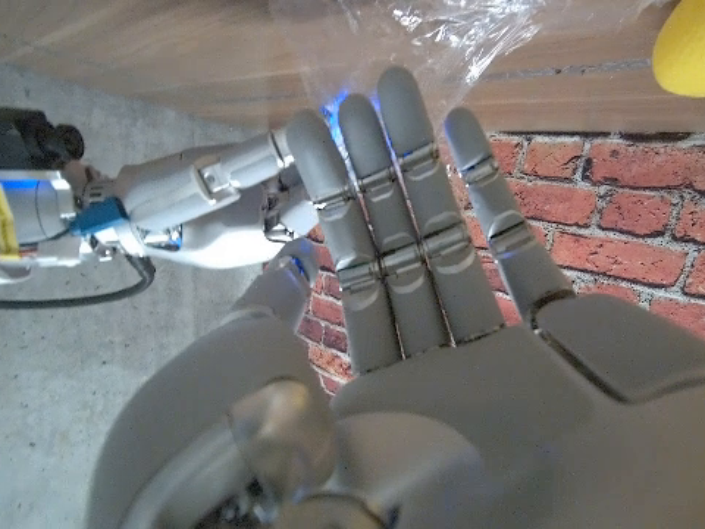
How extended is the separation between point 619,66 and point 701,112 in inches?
7.26

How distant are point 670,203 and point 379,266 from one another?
0.590 meters

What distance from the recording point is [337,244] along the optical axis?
0.120 metres

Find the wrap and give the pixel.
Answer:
[422,34]

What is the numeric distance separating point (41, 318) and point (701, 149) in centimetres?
123.5

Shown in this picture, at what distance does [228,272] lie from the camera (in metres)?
1.079

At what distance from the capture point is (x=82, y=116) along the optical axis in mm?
745

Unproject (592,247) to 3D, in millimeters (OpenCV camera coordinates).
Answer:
(410, -26, 523)

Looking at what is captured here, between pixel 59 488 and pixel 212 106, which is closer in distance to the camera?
pixel 212 106

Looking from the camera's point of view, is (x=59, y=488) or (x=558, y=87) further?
(x=59, y=488)

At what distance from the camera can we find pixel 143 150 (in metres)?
0.839

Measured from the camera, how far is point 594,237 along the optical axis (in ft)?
1.709

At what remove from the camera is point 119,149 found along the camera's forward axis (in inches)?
31.62

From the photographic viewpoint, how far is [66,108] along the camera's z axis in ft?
2.371

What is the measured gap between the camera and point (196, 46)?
1.343ft

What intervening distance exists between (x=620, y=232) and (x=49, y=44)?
0.877 meters

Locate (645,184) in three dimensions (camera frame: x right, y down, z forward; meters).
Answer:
(0.458, -0.115, 0.475)

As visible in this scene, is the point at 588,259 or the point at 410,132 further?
the point at 588,259
